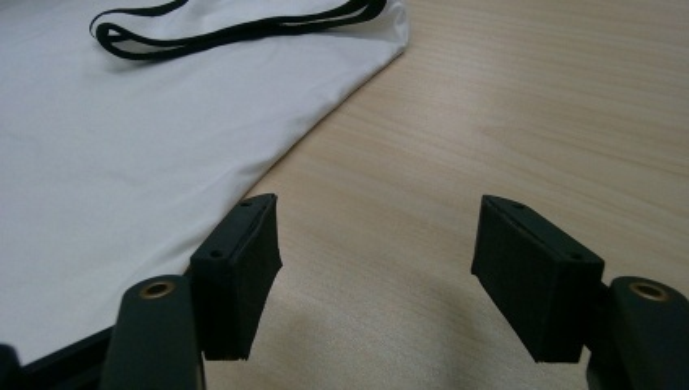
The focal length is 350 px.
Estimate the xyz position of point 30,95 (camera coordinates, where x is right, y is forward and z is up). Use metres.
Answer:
(-0.176, 0.197, 0.056)

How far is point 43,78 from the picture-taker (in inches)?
8.15

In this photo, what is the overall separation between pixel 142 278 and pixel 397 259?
90 mm

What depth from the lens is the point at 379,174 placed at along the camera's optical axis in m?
0.155

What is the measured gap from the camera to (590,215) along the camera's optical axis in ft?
0.457

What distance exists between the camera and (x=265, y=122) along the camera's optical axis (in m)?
0.175

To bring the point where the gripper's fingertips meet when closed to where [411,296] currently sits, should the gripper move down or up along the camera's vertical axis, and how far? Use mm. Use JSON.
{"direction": "down", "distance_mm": 28}

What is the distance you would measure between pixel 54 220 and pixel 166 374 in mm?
134

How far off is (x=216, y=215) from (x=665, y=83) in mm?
242

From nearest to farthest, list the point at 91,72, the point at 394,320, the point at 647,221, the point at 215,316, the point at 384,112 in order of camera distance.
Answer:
1. the point at 215,316
2. the point at 394,320
3. the point at 647,221
4. the point at 384,112
5. the point at 91,72

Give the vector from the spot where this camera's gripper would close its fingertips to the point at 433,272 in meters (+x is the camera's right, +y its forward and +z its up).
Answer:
(0.023, 0.013, -0.021)

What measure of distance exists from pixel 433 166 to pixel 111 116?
6.53 inches

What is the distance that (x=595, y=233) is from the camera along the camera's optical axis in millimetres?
134

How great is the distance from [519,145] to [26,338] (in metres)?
0.202

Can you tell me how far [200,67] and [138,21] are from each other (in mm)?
75

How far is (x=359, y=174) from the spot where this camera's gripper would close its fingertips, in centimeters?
4.6

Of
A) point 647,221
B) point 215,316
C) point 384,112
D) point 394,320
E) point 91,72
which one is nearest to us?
point 215,316

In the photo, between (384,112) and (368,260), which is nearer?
(368,260)

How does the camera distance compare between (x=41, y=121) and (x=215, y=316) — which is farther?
(x=41, y=121)

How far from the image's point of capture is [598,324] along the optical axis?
0.214ft

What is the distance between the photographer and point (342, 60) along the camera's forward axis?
0.695 ft

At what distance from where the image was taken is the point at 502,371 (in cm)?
10.5

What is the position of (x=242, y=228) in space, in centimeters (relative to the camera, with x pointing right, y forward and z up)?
(-2.2, 7.8, -0.7)

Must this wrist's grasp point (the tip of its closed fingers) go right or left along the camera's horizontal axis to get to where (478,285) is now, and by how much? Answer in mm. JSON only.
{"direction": "right", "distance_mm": 38}

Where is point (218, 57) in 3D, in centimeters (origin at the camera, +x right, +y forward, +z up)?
(-7.8, 21.9, 8.5)

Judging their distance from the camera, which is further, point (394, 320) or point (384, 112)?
point (384, 112)

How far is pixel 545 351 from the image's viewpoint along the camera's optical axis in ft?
0.231
